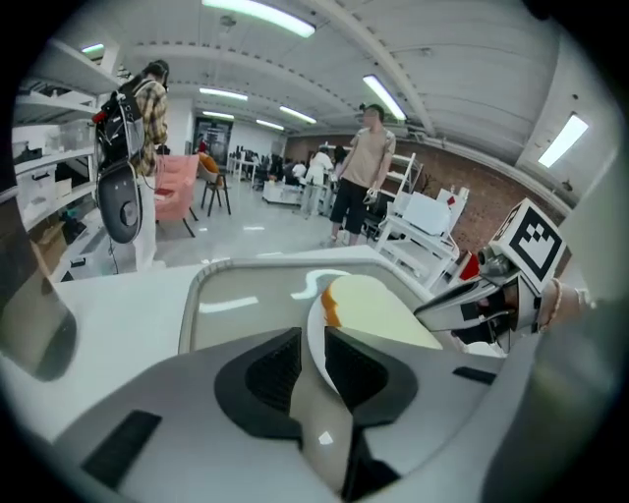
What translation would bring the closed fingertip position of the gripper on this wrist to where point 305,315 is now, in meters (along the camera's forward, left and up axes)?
(0.057, 0.018, -0.020)

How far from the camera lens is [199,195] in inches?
101.24

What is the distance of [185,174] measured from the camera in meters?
1.29

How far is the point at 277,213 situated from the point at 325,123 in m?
4.11

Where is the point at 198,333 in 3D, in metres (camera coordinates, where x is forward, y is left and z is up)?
(0.107, 0.107, -0.074)

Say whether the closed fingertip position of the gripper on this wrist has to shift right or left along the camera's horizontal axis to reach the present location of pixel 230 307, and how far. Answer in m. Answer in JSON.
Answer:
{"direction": "left", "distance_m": 0.098}

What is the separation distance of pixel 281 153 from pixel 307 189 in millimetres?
3897

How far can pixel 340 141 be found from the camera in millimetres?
4129

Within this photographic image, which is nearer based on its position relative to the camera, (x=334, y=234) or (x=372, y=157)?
(x=372, y=157)

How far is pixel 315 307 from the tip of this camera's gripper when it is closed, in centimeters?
7.1

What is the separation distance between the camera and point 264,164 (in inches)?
200.66

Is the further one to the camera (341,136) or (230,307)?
(341,136)

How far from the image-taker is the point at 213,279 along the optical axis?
0.539ft

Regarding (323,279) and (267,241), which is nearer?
(323,279)

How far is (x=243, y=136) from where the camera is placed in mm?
4554

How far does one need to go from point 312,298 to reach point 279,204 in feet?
11.63

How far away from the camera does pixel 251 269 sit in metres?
0.20

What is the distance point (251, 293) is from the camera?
169 mm

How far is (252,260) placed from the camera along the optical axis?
213 mm

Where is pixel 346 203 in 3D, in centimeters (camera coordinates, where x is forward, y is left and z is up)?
(178.4, -41.0, 61.9)

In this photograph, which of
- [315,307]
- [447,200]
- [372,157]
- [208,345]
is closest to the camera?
[208,345]

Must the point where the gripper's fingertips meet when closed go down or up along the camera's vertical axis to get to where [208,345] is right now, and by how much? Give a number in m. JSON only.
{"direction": "down", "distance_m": 0.028}

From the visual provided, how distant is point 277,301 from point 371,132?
183.4cm

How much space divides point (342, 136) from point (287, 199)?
3009 mm

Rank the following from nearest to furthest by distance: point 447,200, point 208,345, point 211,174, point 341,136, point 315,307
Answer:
point 208,345 → point 315,307 → point 211,174 → point 447,200 → point 341,136

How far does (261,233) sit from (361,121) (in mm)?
4008

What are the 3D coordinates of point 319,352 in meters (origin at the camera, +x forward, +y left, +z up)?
(0.133, -0.006, -0.099)
